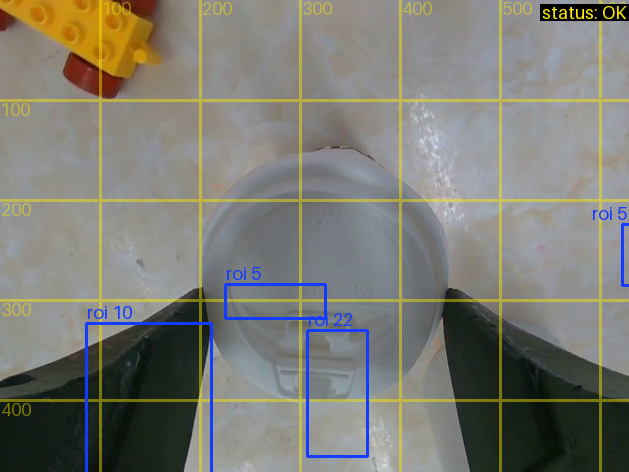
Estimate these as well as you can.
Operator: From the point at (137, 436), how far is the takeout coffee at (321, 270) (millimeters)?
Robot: 68
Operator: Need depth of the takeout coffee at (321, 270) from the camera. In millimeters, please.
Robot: 136
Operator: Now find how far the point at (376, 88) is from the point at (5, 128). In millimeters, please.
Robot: 221
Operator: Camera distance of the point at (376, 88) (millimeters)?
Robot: 242
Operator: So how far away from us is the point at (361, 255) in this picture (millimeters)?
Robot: 134
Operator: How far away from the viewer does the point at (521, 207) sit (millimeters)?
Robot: 256
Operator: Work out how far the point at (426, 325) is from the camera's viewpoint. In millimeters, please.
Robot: 140
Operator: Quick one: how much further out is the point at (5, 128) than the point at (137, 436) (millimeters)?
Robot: 173
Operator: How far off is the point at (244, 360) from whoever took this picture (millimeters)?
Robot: 144
